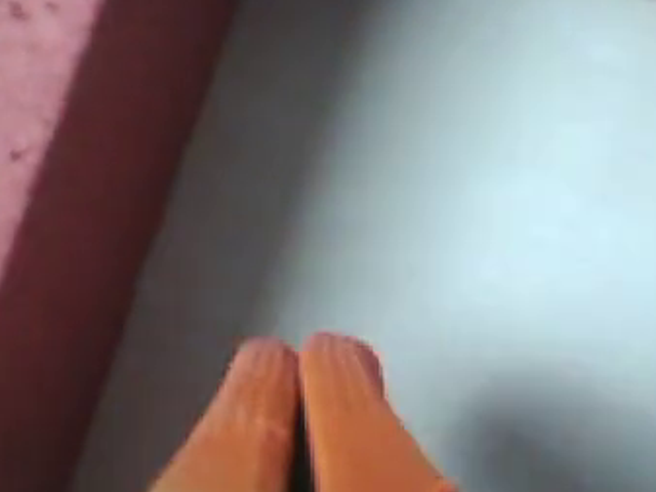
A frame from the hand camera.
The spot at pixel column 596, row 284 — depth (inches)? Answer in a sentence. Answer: Measured from the camera, the spot at pixel column 596, row 284 is 5.9 inches away.
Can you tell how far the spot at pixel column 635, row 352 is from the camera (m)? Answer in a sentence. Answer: The camera sees the spot at pixel column 635, row 352 at a depth of 0.150 metres.
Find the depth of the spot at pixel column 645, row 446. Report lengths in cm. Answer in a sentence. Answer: From where the picture was taken, the spot at pixel column 645, row 446 is about 15.1 centimetres away.
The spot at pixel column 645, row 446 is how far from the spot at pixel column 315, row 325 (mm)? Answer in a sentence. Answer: Going straight from the spot at pixel column 315, row 325 to the spot at pixel column 645, row 446 covers 53 millimetres.
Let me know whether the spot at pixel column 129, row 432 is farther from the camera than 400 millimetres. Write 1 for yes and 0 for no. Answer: 0
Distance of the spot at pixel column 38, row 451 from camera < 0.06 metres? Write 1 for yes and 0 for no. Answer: 0
